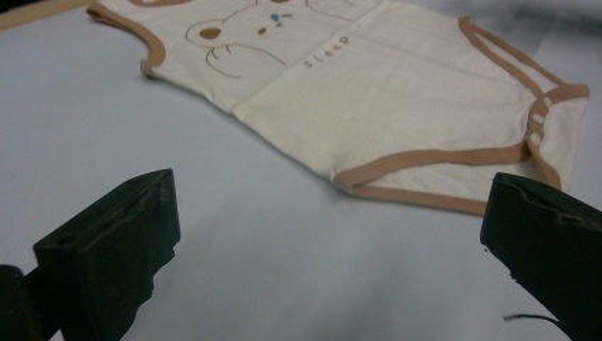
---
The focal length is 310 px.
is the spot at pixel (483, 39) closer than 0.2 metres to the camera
No
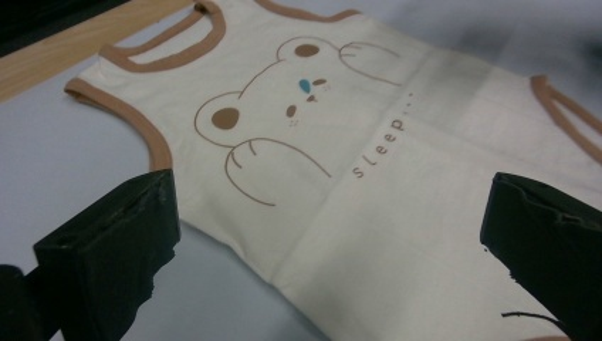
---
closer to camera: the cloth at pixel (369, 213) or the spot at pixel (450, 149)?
The cloth at pixel (369, 213)
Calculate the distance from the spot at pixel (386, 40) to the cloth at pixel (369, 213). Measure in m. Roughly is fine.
0.20 metres
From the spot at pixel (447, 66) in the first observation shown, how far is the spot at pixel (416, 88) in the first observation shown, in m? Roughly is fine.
0.05 metres
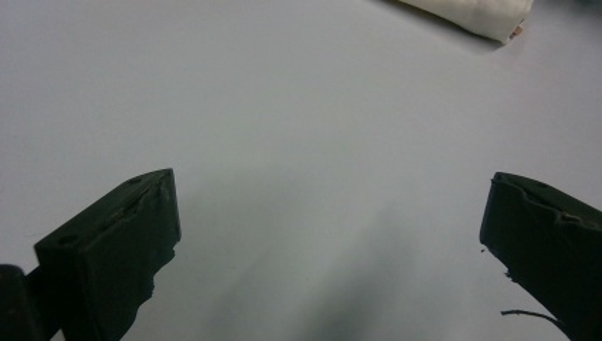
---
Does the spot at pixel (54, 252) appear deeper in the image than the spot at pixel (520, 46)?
No
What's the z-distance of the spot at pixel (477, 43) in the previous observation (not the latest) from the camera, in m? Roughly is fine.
0.31 metres
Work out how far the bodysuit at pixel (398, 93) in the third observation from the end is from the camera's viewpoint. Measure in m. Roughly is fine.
0.25 metres
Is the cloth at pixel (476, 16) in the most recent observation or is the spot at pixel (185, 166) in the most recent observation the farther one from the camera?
The cloth at pixel (476, 16) in the most recent observation
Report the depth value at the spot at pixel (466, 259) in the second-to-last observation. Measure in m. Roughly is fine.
0.18 metres
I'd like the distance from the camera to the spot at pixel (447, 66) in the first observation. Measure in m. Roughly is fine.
0.28 metres
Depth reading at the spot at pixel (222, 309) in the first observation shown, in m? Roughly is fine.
0.14 metres
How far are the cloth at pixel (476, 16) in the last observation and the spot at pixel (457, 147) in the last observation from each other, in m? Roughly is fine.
0.13 metres
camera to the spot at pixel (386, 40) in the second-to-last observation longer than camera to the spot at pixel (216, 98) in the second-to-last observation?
Yes
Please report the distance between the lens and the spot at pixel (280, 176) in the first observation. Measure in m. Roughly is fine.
0.19 metres
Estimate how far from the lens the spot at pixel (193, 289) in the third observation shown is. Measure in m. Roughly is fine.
0.12 metres
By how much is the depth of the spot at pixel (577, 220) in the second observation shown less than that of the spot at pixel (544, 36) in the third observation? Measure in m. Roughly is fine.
0.22 metres
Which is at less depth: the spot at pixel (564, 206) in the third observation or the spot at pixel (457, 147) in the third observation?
The spot at pixel (564, 206) in the third observation
